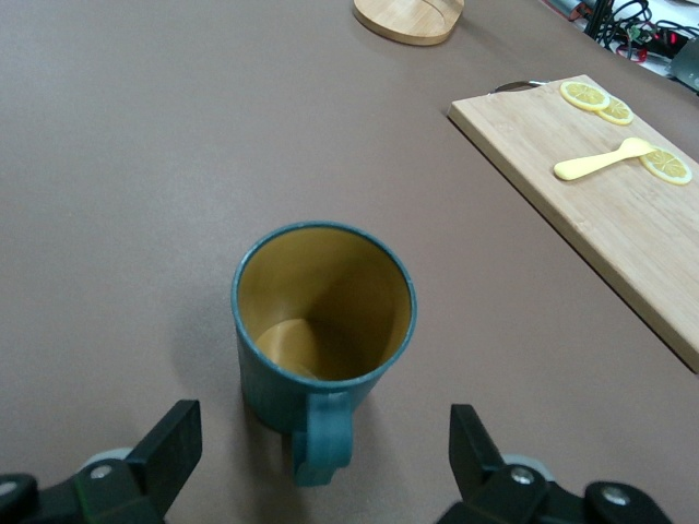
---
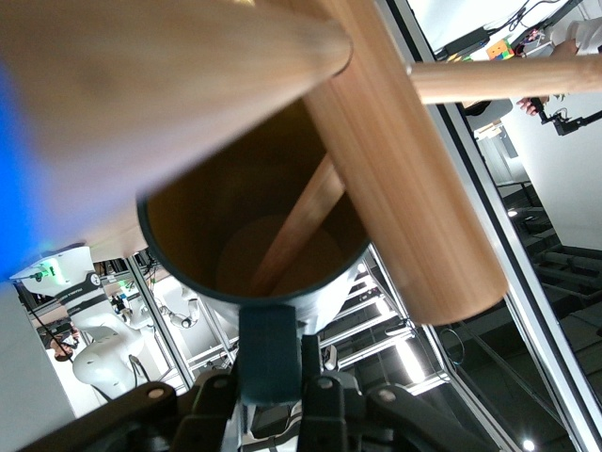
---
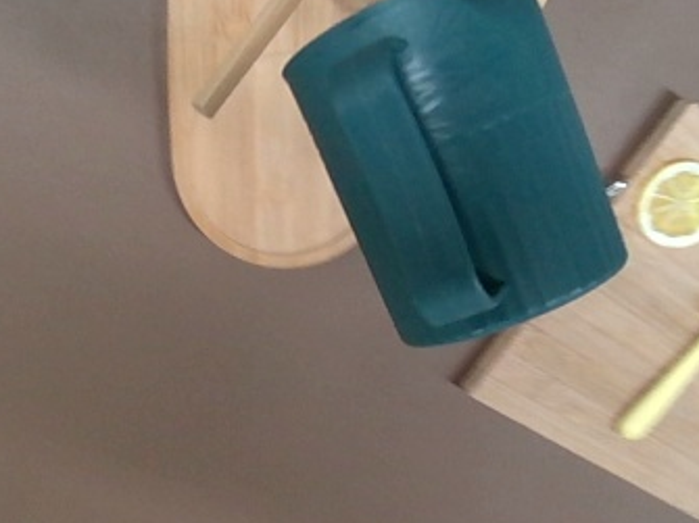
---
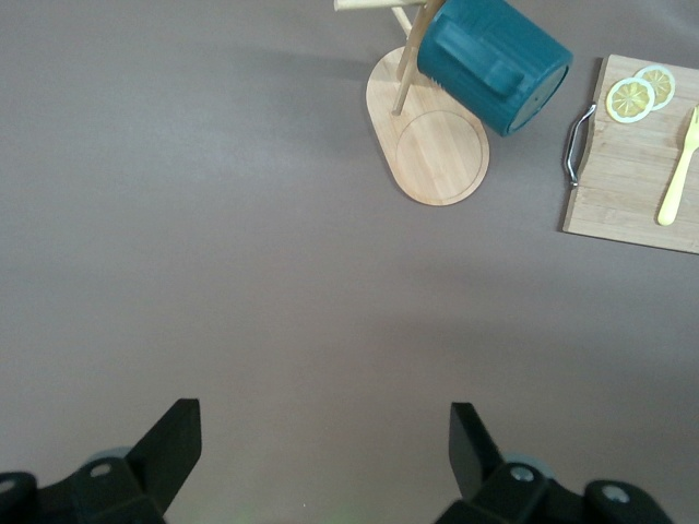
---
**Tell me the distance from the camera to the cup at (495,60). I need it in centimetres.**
30.3 cm.

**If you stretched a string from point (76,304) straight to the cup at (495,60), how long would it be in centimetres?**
62.9 cm.

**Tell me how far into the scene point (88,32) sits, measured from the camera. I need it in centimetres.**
55.8 cm.

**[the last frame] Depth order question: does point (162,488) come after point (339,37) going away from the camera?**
No.

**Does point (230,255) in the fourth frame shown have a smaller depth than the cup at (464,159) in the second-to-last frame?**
No.

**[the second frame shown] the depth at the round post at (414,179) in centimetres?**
7.6 cm.

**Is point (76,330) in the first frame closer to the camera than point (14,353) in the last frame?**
Yes.

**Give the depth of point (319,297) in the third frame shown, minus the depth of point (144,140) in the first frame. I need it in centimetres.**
17.8 cm.

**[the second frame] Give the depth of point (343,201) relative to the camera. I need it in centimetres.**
15.1 cm.

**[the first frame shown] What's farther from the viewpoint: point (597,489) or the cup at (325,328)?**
The cup at (325,328).

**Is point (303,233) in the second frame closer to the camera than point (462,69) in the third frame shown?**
Yes.

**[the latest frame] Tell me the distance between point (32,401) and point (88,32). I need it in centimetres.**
53.9 cm.

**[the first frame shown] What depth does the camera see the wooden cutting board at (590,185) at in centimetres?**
40.7 cm.

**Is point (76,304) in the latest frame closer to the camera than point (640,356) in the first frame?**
No.

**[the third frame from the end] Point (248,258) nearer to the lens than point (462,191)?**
No.

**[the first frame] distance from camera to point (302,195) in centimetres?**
34.7 cm.

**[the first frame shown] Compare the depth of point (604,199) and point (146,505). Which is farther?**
Point (604,199).

